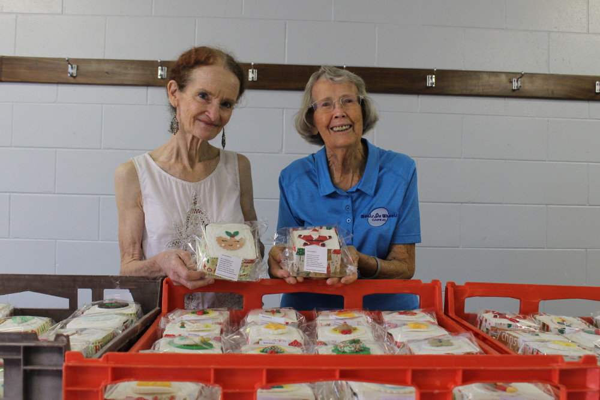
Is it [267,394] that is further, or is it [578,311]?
[578,311]

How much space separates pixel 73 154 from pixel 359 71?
1815mm

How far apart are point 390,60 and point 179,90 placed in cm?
152

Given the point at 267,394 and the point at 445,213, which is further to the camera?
the point at 445,213

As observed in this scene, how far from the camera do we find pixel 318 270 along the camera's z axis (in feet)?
3.63

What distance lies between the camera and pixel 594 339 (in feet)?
3.22

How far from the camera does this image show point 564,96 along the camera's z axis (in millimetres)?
2729

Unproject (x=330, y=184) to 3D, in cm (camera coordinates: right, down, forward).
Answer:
(11, -6, 162)

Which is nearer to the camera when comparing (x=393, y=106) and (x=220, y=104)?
(x=220, y=104)

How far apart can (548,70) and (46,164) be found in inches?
125

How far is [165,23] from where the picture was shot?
2629mm

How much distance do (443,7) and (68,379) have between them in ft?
9.21

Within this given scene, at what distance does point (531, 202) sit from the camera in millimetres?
2768

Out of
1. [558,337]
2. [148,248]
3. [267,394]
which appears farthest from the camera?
[148,248]

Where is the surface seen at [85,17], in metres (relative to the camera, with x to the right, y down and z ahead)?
(-1.29, -1.10, 2.62)

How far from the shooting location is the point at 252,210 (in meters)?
1.85

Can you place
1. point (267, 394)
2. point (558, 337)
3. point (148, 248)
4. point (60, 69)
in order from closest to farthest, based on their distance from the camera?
1. point (267, 394)
2. point (558, 337)
3. point (148, 248)
4. point (60, 69)

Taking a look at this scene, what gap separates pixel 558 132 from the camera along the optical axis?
276cm

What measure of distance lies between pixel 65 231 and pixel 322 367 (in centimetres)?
249

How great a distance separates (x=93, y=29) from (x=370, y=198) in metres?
2.08

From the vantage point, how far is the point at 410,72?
267 centimetres

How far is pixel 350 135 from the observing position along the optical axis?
161cm

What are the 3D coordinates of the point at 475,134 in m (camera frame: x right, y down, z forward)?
(1.11, -0.42, 2.75)
